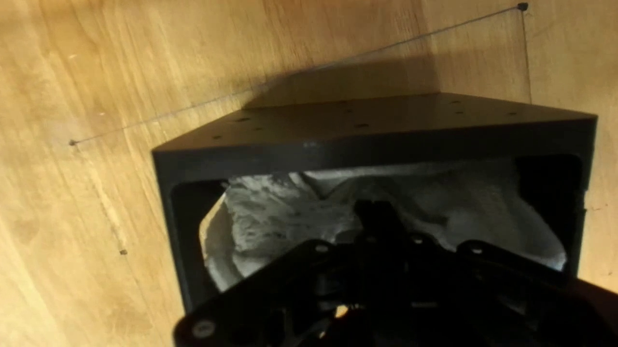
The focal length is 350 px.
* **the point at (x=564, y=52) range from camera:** 221 millimetres.
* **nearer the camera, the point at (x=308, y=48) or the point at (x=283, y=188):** The point at (x=283, y=188).
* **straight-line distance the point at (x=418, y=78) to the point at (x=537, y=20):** 77 millimetres.
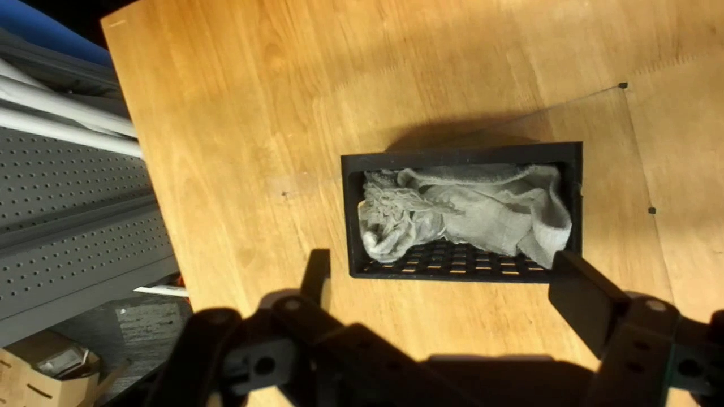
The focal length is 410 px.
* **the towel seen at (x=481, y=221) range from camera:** 303 millimetres.
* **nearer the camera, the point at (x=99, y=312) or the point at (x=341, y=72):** The point at (x=341, y=72).
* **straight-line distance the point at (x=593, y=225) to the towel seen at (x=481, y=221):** 111 millimetres.
